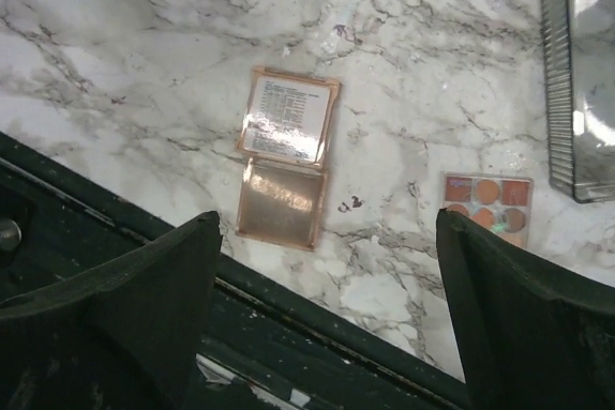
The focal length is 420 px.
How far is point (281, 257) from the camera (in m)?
0.35
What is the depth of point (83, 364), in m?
0.07
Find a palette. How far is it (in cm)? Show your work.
Pixel: (496, 201)
Opposite edges: (444, 205), (529, 213)
Apparent size = √((529 - 444)² + (213 - 205)²) = 85 px
True size ≈ 6.3 cm
Depth = focal length × true size / apparent size = 420 × 6.3 / 85 = 31.1 cm
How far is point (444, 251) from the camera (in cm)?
14.2
